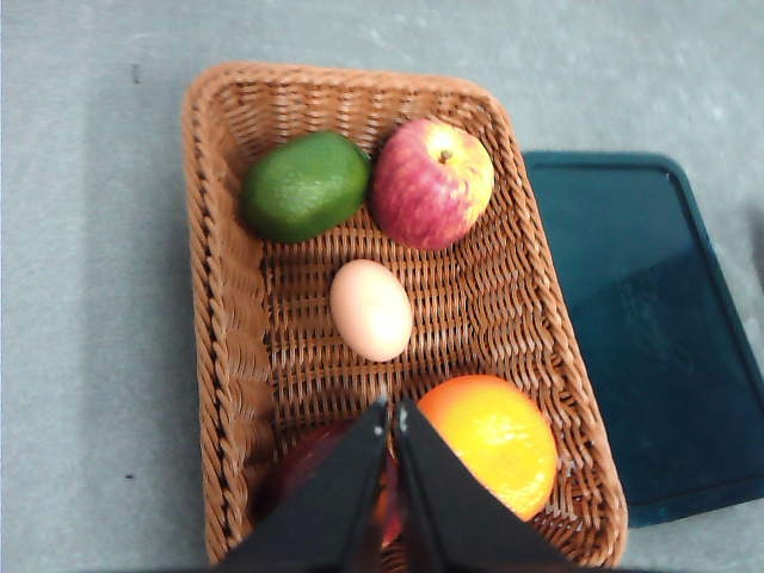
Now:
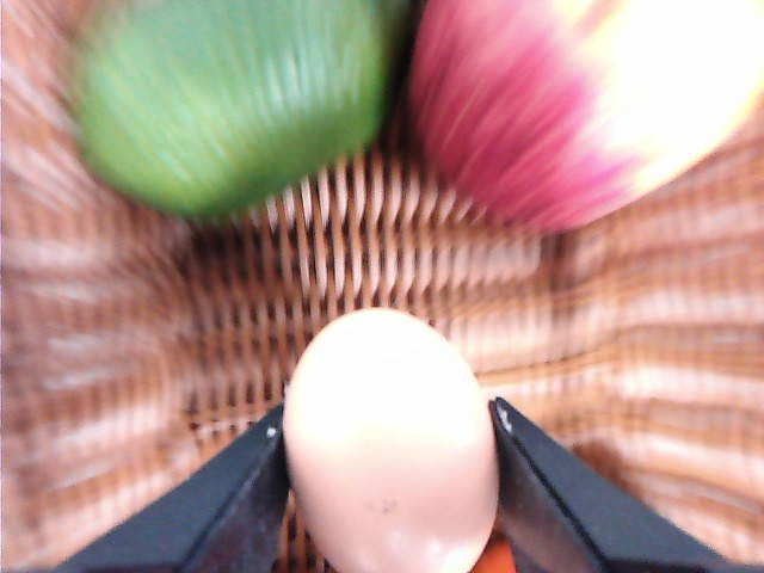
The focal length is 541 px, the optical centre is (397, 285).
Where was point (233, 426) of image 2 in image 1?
[287, 351]
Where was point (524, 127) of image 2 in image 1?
[424, 191]
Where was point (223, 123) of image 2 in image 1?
[312, 190]
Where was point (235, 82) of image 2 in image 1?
[318, 176]
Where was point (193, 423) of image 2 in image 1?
[267, 348]
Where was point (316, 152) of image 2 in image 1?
[341, 207]
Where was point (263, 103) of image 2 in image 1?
[327, 184]
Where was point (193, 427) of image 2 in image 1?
[267, 350]
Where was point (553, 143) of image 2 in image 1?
[434, 197]
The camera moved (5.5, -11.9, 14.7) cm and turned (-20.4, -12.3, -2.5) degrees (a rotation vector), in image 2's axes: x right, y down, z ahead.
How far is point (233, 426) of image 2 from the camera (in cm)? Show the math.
In image 1: (287, 351)
Lens distortion: small
Corrected for the turn = (287, 351) rotated by (20.4, 12.3, 2.5) degrees = (406, 153)
Parallax in y = 153 − 426 = -273 px
Pixels from centre = 153 − 285 = -132 px
Depth = (focal length × move down − pixels from centre × move ahead) / parallax = (541 × (-11.9) − (-132) × 14.7) / (-273) = (-6437.9 − (-1940.4)) / (-273) = -4497.5 / (-273) = 16.5 cm
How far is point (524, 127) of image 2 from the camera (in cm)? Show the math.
In image 1: (424, 191)
Lens distortion: small
Corrected for the turn = (424, 191) rotated by (20.4, 12.3, 2.5) degrees = (567, -35)
Parallax in y = -35 − 127 = -162 px
Pixels from centre = -35 − 285 = -320 px
Depth = (focal length × move down − pixels from centre × move ahead) / parallax = (541 × (-11.9) − (-320) × 14.7) / (-162) = (-6437.9 − (-4704)) / (-162) = -1733.9 / (-162) = 10.7 cm
